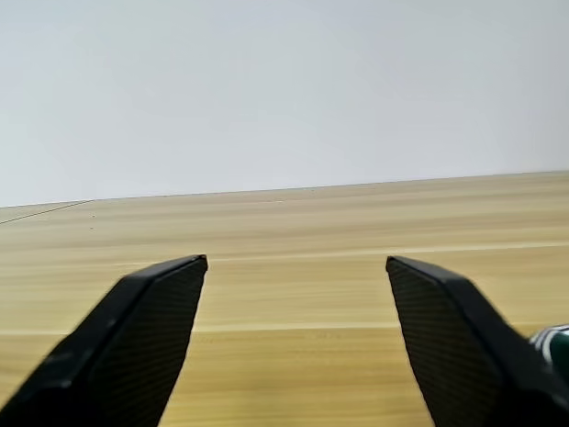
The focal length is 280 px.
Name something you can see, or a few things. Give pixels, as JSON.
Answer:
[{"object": "T-shirt", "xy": [561, 338]}]

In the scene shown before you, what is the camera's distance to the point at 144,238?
39.3cm

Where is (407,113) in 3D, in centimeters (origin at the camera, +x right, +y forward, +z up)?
(21.8, 49.9, 17.7)

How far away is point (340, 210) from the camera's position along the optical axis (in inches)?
17.41

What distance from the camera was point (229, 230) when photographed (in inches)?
15.38

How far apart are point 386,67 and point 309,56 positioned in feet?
0.429

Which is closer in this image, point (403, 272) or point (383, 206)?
point (403, 272)

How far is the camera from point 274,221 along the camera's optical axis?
1.365ft

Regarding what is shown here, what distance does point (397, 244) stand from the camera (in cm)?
31.4

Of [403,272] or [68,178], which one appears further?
[68,178]

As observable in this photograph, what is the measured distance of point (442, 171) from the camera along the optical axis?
0.527 m

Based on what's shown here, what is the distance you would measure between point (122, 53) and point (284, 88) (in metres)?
0.278

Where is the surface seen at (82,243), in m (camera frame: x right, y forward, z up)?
(-0.279, 0.389, -0.042)

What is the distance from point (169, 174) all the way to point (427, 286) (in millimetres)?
564

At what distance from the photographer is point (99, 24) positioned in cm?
47.8

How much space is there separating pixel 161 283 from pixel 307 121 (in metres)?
0.483

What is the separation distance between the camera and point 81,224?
472 mm
